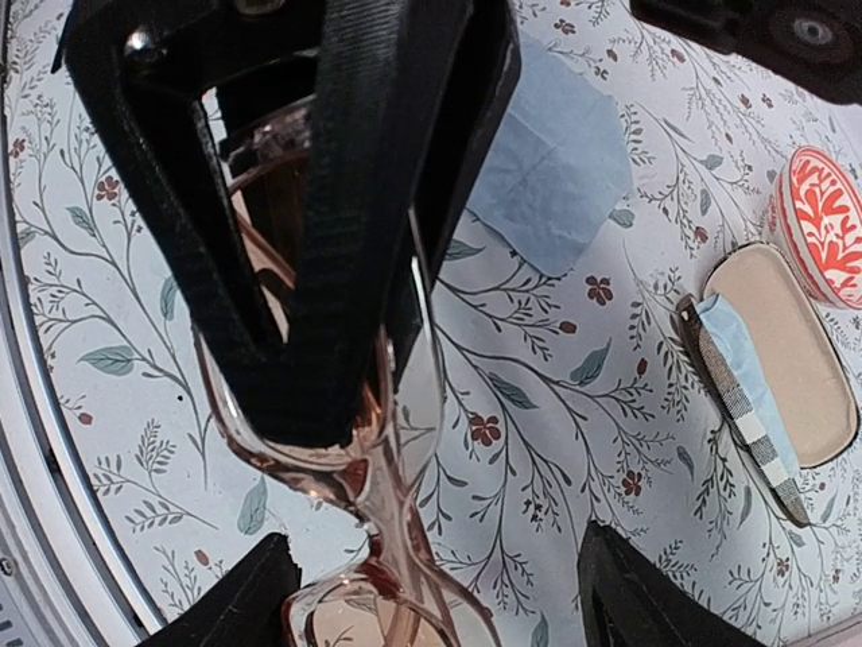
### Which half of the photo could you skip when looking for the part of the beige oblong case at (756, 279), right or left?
left

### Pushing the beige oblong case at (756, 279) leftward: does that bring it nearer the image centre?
yes

